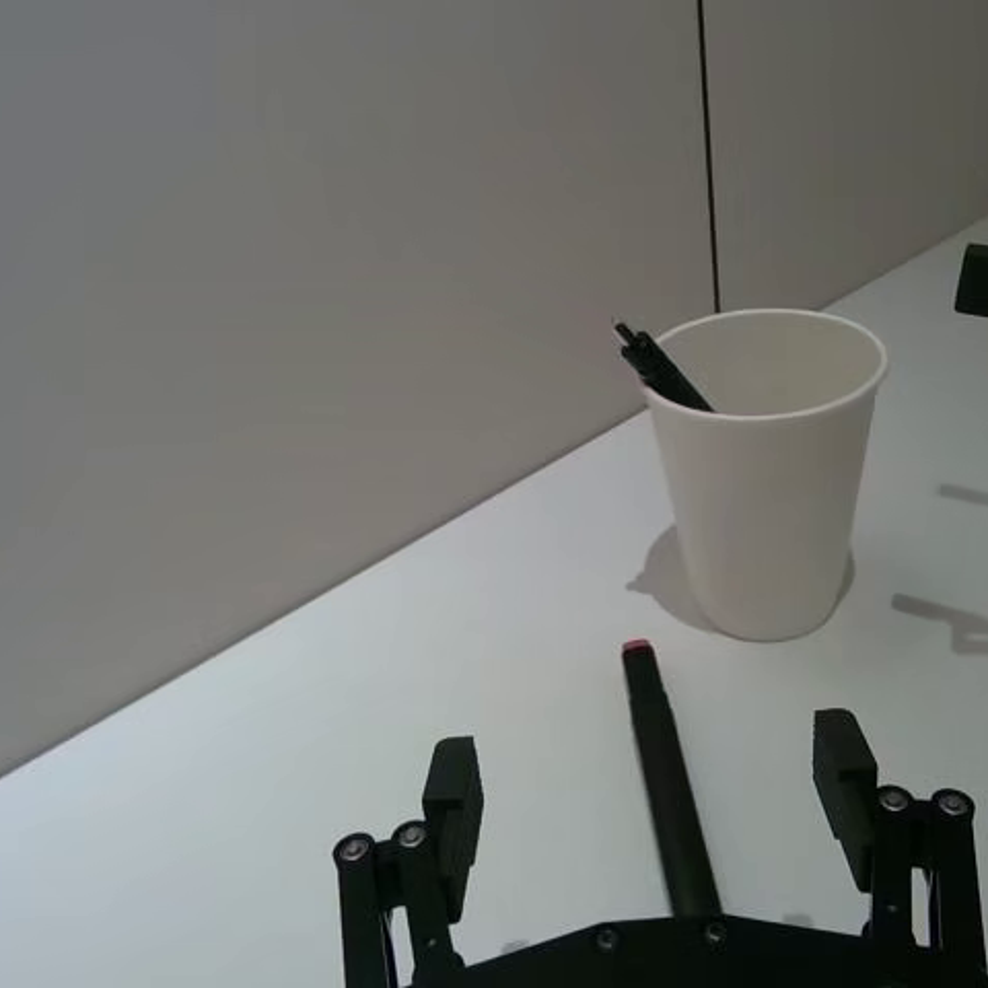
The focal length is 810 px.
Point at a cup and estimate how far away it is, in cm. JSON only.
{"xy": [760, 474], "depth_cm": 26.7}
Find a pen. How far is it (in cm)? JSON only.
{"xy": [663, 772], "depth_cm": 26.5}
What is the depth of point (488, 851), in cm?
26.1
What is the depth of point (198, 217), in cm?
29.2
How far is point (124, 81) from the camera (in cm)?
26.3
